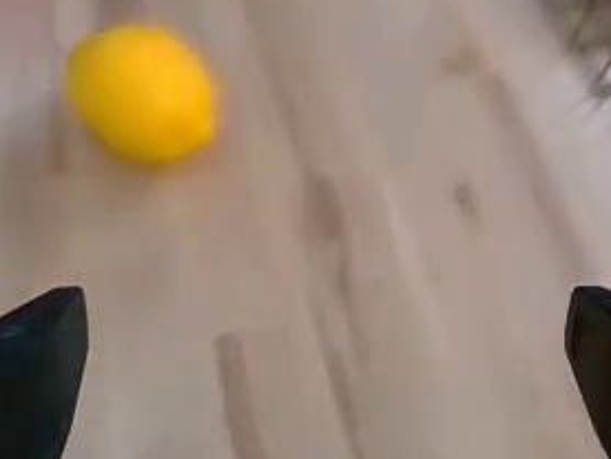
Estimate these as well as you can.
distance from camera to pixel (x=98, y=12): 343 millimetres.
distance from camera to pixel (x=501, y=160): 352 millimetres.
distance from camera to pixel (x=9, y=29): 329 millimetres.
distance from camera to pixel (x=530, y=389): 301 millimetres.
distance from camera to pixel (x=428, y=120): 353 millimetres.
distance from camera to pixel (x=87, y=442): 256 millimetres.
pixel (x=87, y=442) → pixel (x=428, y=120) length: 211 millimetres.
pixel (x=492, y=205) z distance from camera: 339 millimetres.
